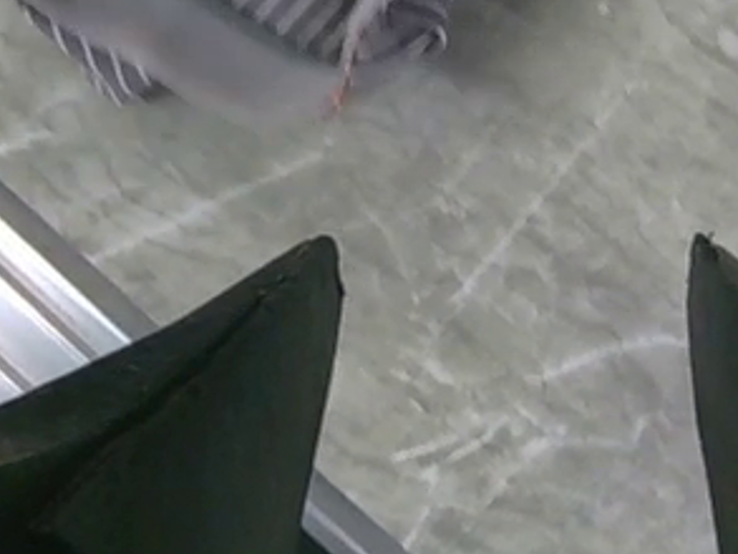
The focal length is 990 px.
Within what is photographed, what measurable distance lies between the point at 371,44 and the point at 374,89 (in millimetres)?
22

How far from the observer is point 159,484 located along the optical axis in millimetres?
89

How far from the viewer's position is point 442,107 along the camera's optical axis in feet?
0.933

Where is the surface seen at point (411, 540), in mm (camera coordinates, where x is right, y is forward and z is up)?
(15, 343, -86)

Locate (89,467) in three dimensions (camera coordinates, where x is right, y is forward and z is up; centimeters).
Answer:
(-1.9, 7.7, -1.3)

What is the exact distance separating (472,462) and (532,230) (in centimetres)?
8.1

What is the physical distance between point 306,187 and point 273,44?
0.176 ft

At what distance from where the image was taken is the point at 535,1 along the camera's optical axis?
0.264 meters

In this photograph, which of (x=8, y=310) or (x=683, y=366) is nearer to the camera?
(x=683, y=366)

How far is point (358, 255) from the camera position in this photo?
311 mm

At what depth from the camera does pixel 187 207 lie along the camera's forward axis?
327 mm

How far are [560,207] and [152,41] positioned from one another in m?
0.123

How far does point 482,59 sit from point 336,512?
16.3 centimetres

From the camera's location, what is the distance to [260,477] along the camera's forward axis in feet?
0.380

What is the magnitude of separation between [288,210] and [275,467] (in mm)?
198

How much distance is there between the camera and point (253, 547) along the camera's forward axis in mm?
114

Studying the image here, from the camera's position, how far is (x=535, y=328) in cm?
29.9

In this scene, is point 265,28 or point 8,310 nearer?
point 265,28

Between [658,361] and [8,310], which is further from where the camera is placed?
[8,310]

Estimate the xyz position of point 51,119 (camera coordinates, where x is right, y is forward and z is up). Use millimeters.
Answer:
(-100, 333, 51)

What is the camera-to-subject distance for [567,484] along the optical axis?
315 mm
